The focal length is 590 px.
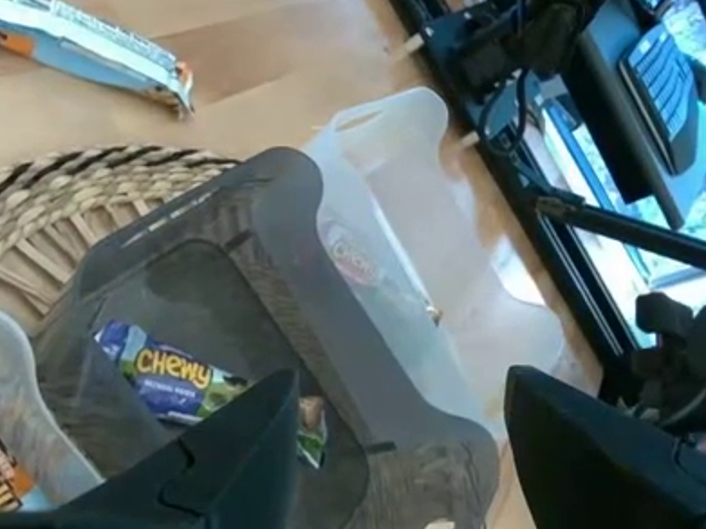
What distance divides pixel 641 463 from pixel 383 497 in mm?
281

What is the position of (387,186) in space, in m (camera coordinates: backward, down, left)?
(-0.473, -0.062, -0.027)

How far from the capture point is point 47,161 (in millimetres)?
273

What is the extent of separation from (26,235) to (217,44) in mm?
198

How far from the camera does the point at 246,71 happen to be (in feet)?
1.31

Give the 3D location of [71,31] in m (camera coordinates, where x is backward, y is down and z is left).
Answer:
(-0.284, -0.114, 0.138)

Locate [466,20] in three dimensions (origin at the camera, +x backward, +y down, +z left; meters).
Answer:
(-0.620, -0.252, -0.117)

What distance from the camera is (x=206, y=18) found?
388 mm

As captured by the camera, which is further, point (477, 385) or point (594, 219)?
point (594, 219)

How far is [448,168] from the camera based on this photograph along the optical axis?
1.822 ft

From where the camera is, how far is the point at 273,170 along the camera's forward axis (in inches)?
10.91

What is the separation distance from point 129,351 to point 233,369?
6.7 cm

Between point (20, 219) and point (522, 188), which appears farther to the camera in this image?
point (522, 188)

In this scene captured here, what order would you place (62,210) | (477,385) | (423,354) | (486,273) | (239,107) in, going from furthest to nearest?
(486,273), (477,385), (239,107), (423,354), (62,210)

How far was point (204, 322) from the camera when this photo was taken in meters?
0.30

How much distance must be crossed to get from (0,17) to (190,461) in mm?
274

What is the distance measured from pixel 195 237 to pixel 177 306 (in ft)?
0.14

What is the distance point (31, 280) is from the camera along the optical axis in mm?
248

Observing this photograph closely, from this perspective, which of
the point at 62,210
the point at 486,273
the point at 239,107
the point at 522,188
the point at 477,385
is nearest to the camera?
the point at 62,210

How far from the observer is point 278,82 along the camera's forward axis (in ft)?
1.38

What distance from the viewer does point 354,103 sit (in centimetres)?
48.0

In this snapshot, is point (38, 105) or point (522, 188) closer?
point (38, 105)

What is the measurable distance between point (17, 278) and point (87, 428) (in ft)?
0.24
